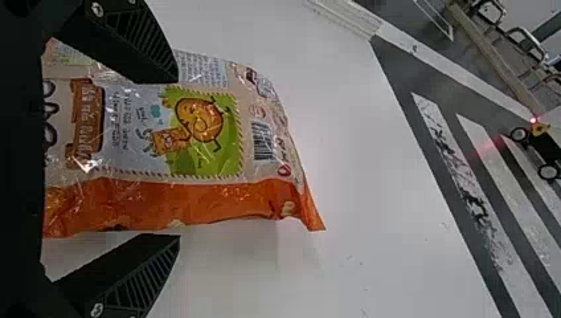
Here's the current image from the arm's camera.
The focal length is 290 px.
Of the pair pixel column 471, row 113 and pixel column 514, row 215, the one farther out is pixel column 471, row 113.
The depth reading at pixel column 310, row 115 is 0.38 metres.
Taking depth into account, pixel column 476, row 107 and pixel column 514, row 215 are 1.72 metres apart.
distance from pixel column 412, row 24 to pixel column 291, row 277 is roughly 4.98 metres
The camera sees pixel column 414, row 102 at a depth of 2.66 metres.
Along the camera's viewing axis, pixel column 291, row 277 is 0.24 metres out.
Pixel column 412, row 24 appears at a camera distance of 4.32 metres.
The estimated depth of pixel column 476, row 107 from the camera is 3.65 metres.
